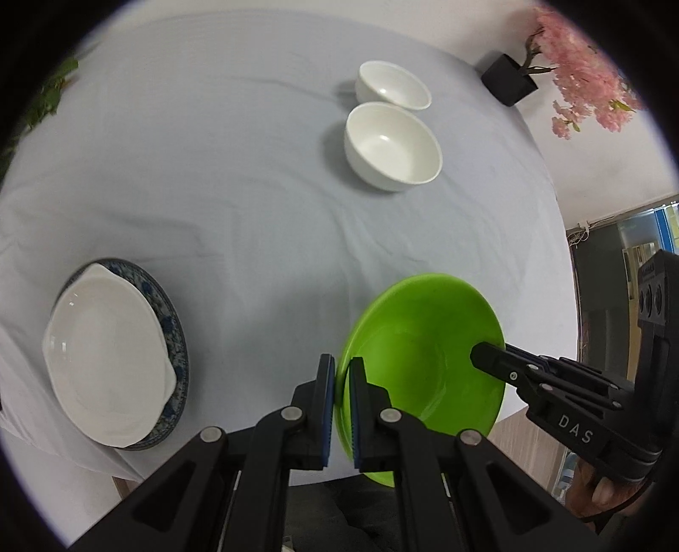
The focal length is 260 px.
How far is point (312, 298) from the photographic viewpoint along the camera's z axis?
0.230 meters

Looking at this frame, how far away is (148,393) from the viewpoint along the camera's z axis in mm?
173

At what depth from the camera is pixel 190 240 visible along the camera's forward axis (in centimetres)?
20.2

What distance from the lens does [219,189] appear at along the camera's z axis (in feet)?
0.705

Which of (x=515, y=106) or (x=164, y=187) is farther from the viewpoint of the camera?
(x=515, y=106)

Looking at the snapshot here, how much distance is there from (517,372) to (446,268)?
17.0 cm

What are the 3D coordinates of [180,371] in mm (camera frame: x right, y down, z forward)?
(-128, 63, 175)

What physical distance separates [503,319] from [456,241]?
124 mm

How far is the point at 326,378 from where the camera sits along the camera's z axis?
0.097 m

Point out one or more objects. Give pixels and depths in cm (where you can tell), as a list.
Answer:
- blue-patterned plate (170, 314): 17.7 cm
- white porcelain dish (106, 361)
- pale grey tablecloth (212, 170): 21.4 cm
- glossy green plastic plate (420, 374): 16.9 cm

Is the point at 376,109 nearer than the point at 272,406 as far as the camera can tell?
No

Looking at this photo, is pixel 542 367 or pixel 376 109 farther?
pixel 376 109

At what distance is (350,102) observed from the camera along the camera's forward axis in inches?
10.79

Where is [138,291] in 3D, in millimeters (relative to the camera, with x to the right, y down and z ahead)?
(-160, -2, 161)

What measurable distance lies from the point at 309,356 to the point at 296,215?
128 mm

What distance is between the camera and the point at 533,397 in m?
0.117

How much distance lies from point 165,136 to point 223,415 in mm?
292

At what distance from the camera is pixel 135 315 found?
0.173 m
